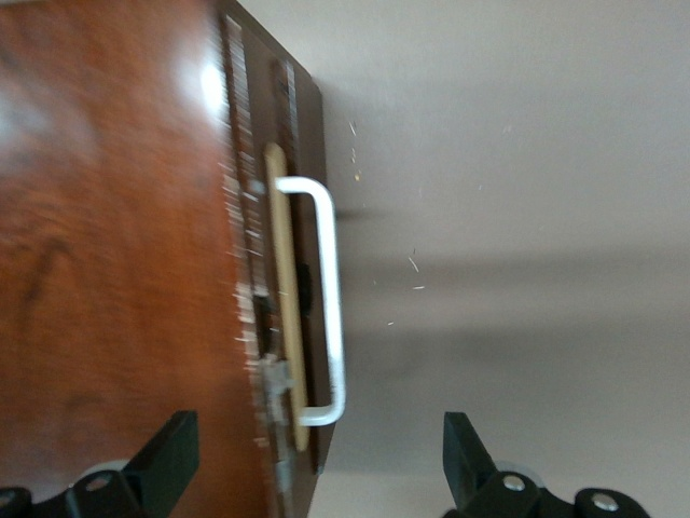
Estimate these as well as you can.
The photo places the surface at (596, 207) at a depth of 38.0 centimetres.
The camera is separated from the surface at (159, 287) by 21.8 centimetres.
The surface at (629, 296) lies at roughly 39.5 centimetres from the camera.
In camera coordinates, the surface at (651, 233) has a depth of 37.9 centimetres.
Of the surface at (459, 335) and the surface at (169, 503), the camera is farther from the surface at (459, 335).
The surface at (132, 307) lies at roughly 22.3 centimetres from the camera.
